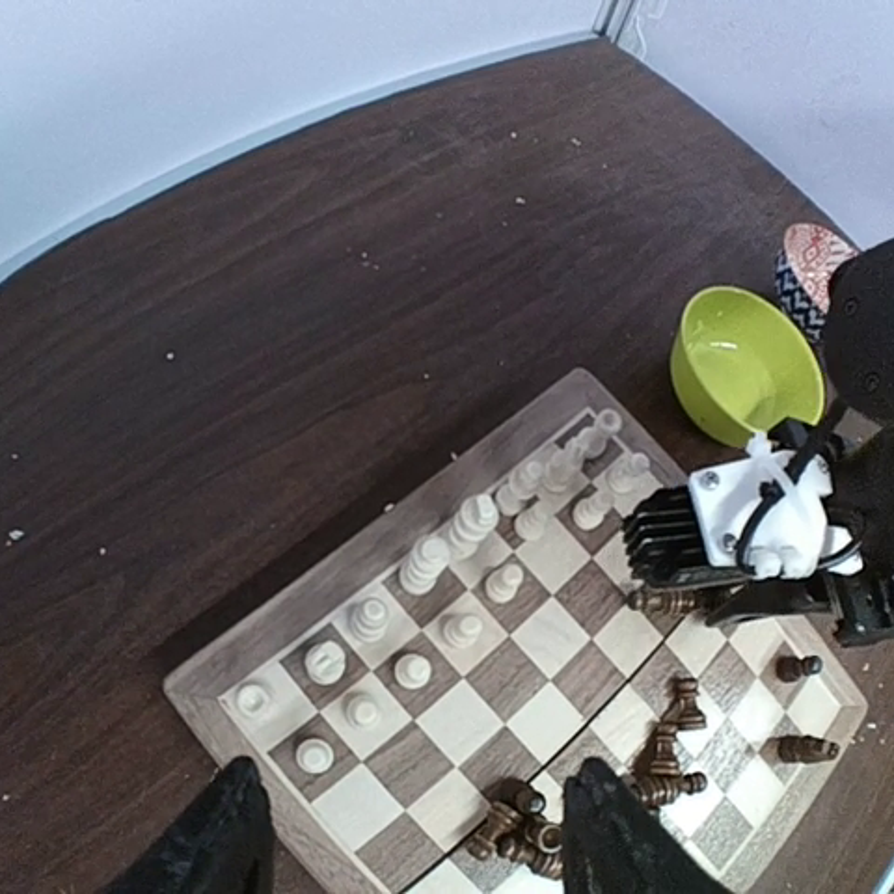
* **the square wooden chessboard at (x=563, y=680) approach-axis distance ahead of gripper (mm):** 155
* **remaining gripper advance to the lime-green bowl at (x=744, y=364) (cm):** 33.0
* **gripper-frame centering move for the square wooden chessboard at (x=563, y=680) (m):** 0.071 right; 0.126 down
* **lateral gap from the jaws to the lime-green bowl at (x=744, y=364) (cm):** 23.0 right
